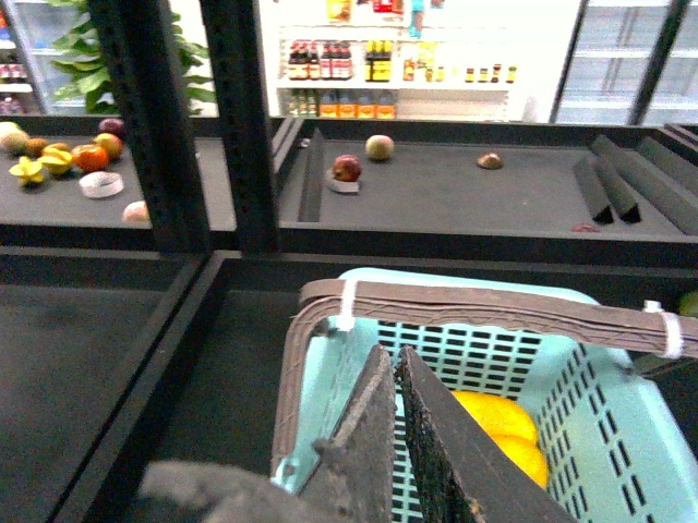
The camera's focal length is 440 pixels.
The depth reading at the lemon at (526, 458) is 44.8 cm.
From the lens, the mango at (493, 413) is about 49.2 cm away.
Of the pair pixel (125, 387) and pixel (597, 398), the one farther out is pixel (125, 387).
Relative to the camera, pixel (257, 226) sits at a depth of 77.0 cm.
